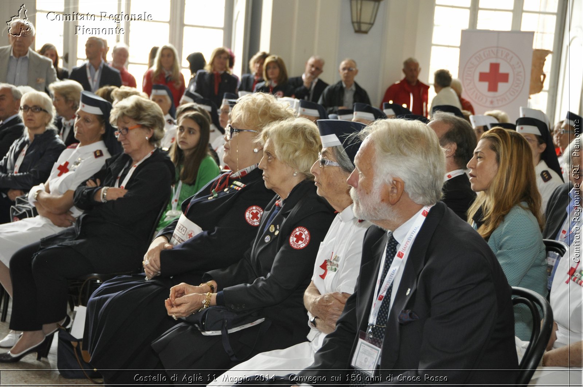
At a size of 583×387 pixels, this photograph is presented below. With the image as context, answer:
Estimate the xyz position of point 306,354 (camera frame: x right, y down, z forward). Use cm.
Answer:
(6, 61, 212)

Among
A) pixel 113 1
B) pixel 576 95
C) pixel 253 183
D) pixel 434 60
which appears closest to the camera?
pixel 253 183

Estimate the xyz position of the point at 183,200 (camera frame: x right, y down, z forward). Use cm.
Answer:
(-79, 5, 412)

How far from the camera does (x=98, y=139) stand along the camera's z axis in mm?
4043

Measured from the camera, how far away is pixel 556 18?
21.5ft

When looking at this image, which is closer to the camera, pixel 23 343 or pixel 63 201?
pixel 23 343

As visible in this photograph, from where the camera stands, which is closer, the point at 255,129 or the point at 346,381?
the point at 346,381

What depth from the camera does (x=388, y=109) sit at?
229 inches

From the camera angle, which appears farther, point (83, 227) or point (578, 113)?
point (578, 113)

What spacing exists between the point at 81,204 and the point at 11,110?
70.4 inches

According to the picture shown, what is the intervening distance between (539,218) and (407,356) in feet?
3.96

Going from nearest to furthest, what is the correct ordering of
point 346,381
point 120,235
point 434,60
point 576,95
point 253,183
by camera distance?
1. point 346,381
2. point 253,183
3. point 120,235
4. point 576,95
5. point 434,60

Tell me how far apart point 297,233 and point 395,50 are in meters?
5.00

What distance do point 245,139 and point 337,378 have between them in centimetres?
147

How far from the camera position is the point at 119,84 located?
6.18 m

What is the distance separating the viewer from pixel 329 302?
2.02m

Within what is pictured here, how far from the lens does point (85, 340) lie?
2893 mm

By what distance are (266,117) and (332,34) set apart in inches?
187

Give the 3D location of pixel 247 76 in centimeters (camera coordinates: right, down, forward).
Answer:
(-61, -162, 780)

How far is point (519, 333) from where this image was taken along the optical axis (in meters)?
2.29

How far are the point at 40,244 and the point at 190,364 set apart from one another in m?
1.73

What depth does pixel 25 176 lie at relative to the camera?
14.0 feet

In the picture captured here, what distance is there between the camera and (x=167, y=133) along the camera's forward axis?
5.91 metres
